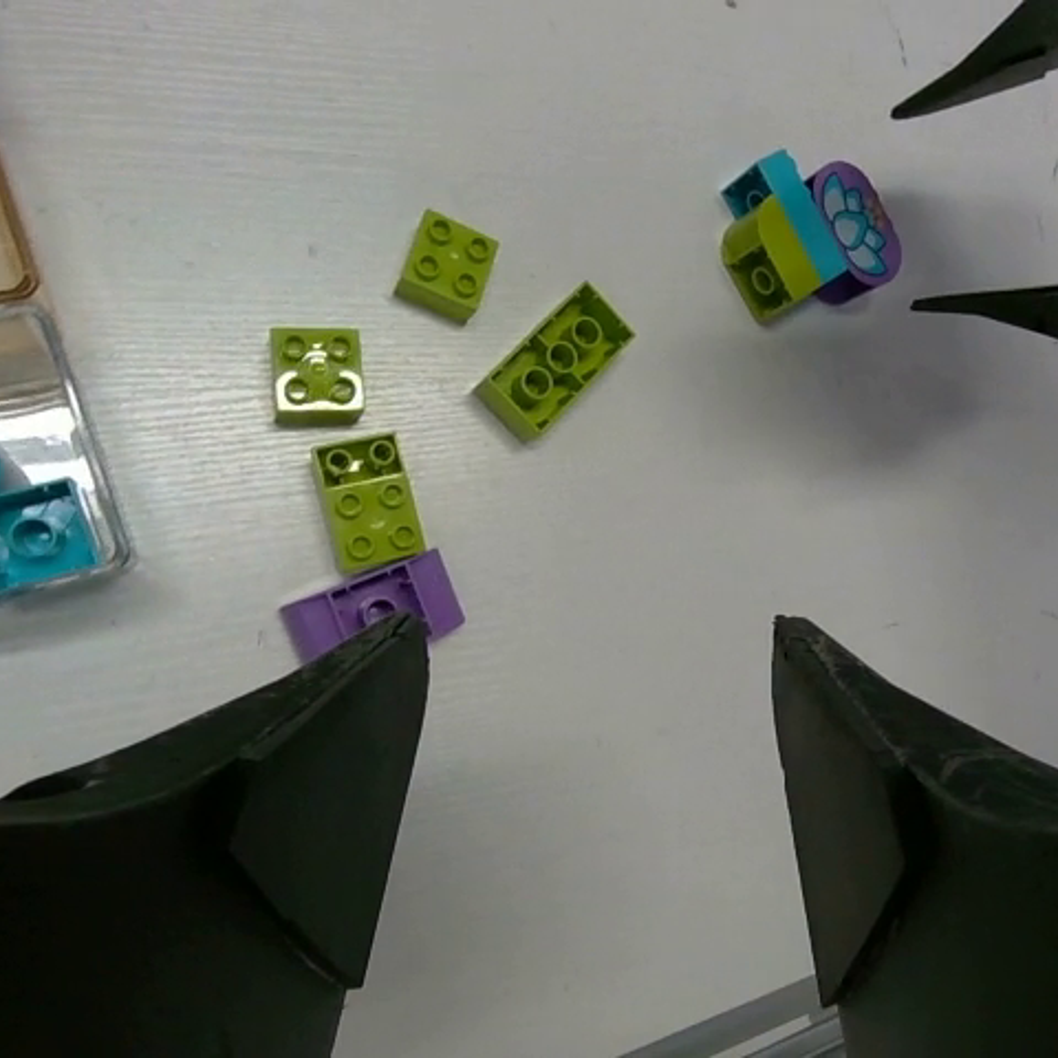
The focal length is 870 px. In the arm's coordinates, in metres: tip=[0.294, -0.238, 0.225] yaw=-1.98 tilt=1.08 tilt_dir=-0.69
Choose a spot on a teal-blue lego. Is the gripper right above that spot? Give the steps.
Teal-blue lego: at (29, 538)
Where the gripper would land: (372, 640)
Offset right in the image ≈ -0.114 m
Offset up in the image ≈ 0.031 m
Image right, in the arm's axes = (cos(yaw), sin(yaw)) = (cos(-1.98), sin(-1.98)) = (-0.398, -0.917)
Image up, in the arm's axes = (-sin(yaw), cos(yaw)) = (0.917, -0.398)
Move = offset right × image right + offset up × image up = -0.114 × (-0.398, -0.917) + 0.031 × (0.917, -0.398) = (0.074, 0.092) m
Goal = tip + move = (0.294, -0.238) + (0.074, 0.092) = (0.368, -0.146) m
Distance to move = √(0.074² + 0.092²) = 0.118 m
Lined up (within 0.02 m)? 0.118 ≥ 0.02, so no
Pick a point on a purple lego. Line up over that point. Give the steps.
Purple lego: at (415, 585)
Where the gripper would land: (372, 640)
Offset right in the image ≈ 0.011 m
Offset up in the image ≈ 0.020 m
Image right, in the arm's axes = (cos(yaw), sin(yaw)) = (cos(-1.98), sin(-1.98)) = (-0.398, -0.917)
Image up, in the arm's axes = (-sin(yaw), cos(yaw)) = (0.917, -0.398)
Move = offset right × image right + offset up × image up = 0.011 × (-0.398, -0.917) + 0.020 × (0.917, -0.398) = (0.014, -0.018) m
Goal = tip + move = (0.294, -0.238) + (0.014, -0.018) = (0.308, -0.256) m
Distance to move = √(0.014² + (-0.018)²) = 0.023 m
Already lined up (within 0.02 m)? 0.023 ≥ 0.02, so no
